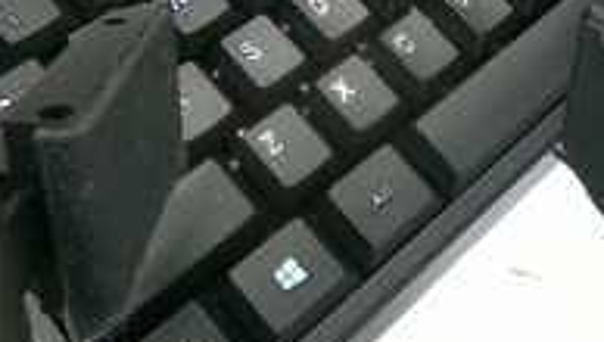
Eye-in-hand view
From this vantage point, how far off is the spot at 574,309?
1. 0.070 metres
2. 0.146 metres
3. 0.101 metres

2

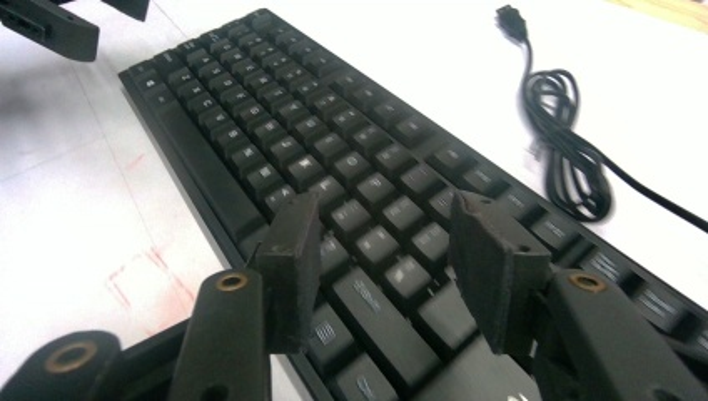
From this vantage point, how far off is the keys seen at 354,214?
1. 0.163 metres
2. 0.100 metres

1

